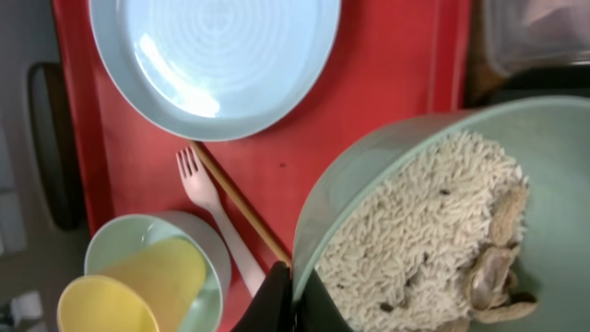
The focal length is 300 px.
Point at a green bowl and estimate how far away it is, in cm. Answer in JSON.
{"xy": [539, 125], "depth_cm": 11.0}
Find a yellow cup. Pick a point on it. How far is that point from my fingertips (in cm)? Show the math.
Where the fingertips would meet: pixel (291, 275), depth ≈ 9.5 cm
Yellow cup: pixel (134, 298), depth ≈ 19.3 cm
Ahead = object depth - fingertip depth = 19.3 - 9.5 = 9.8 cm
Right of the fingertips ≈ -10.3 cm
Down from the fingertips ≈ 5.2 cm
Total distance = sqrt(ahead^2 + right^2 + down^2) = sqrt(9.8^2 + (-10.3)^2 + 5.2^2) = 15.1 cm
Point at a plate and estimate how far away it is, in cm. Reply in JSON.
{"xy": [214, 63], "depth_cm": 22.7}
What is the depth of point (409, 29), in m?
0.201
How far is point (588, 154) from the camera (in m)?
0.110
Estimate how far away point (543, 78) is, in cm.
18.1
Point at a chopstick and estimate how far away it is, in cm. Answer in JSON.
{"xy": [222, 180], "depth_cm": 24.3}
